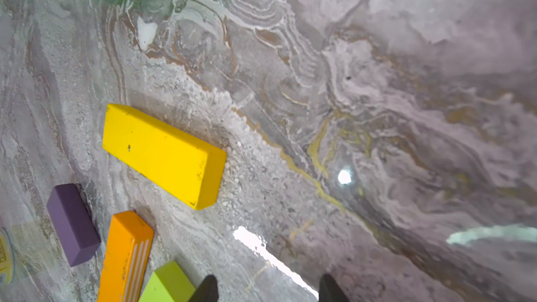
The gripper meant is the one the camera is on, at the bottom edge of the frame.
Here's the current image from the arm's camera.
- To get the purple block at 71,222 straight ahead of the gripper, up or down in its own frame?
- Down.
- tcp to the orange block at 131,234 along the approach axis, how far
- Around 1.8 inches.
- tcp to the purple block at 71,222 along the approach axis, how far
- Around 3.2 inches.
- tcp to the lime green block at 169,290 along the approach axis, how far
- Around 0.9 inches.
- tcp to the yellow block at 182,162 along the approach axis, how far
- Around 1.6 inches.
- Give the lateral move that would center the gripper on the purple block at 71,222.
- Left: 6.4 inches.
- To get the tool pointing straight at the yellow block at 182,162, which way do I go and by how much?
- Left: 1.7 inches and up: 1.4 inches.
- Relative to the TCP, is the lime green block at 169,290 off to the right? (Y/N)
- N.
